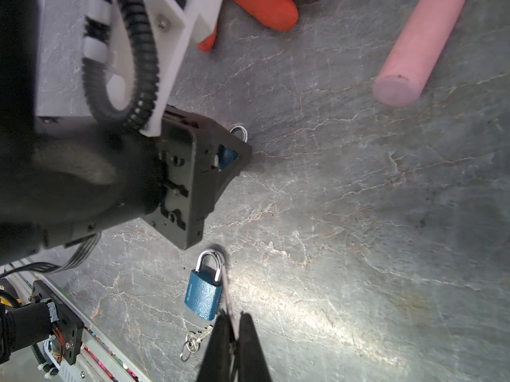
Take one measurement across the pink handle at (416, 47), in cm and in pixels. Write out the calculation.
Actual size ≈ 2.4 cm
Endpoints: (398, 38), (437, 59)
Size in pixels = √((437 − 398)² + (59 − 38)²) = 44 px
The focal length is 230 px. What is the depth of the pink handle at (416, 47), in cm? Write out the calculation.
Distance = focal length × actual size ÷ size in pixels = 230 × 2.4 ÷ 44 = 12.5 cm
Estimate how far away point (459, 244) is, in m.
0.141
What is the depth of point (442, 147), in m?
0.146
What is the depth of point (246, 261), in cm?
21.9
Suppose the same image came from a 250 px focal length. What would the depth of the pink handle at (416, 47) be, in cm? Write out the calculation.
Distance = focal length × actual size ÷ size in pixels = 250 × 2.4 ÷ 44 = 13.6 cm
